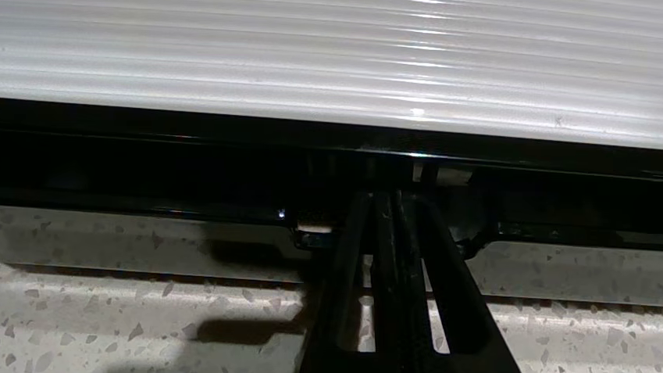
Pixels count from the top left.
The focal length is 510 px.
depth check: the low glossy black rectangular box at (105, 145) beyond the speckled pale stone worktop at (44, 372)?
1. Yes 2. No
2.
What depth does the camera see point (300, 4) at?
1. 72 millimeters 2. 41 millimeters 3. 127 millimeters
3.
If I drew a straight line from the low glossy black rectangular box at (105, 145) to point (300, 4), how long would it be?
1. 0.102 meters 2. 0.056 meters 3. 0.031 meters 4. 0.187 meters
2.
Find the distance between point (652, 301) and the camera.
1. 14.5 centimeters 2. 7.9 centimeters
1.
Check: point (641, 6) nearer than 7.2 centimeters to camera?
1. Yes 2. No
2.
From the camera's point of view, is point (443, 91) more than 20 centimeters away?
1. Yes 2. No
2.
